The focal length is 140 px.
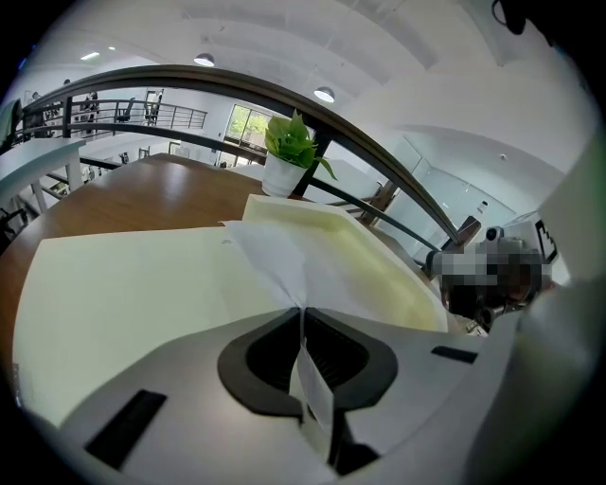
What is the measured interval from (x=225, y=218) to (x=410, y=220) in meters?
4.200

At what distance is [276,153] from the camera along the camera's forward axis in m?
0.279

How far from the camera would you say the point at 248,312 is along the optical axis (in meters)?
0.122

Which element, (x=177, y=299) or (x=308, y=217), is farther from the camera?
(x=308, y=217)

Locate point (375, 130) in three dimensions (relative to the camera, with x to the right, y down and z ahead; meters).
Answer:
(1.677, -2.519, 2.553)

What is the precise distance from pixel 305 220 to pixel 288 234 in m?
0.052

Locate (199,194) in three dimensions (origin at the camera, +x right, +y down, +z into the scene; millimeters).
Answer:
(-191, -87, 228)

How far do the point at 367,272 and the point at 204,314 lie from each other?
0.229 m

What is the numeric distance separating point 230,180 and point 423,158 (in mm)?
4581

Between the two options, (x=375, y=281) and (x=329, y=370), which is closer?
(x=329, y=370)

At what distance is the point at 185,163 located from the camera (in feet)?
0.983

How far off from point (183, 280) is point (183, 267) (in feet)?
0.054

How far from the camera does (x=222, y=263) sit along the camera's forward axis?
148 millimetres

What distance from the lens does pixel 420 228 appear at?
294.3cm

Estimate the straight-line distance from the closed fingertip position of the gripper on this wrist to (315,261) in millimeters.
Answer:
89

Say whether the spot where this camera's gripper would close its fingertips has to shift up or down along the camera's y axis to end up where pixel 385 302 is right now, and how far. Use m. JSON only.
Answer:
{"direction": "down", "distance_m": 0.038}

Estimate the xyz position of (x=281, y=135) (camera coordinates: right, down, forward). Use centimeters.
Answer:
(-4.3, -22.9, 26.9)

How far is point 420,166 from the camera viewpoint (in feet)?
9.406

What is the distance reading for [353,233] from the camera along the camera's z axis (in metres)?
0.268

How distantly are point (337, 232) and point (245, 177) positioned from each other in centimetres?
30.0

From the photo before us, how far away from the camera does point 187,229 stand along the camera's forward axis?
0.160 m

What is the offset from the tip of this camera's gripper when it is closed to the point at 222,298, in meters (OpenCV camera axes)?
(-0.083, 0.001, 0.010)

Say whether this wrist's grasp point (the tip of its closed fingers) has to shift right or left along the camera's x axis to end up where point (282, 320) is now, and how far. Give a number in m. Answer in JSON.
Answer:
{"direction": "left", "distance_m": 0.020}

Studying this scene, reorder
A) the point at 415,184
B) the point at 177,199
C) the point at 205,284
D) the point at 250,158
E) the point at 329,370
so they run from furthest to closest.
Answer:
the point at 415,184, the point at 250,158, the point at 177,199, the point at 205,284, the point at 329,370

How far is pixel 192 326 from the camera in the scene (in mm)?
90

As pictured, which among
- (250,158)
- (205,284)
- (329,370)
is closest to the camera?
(329,370)
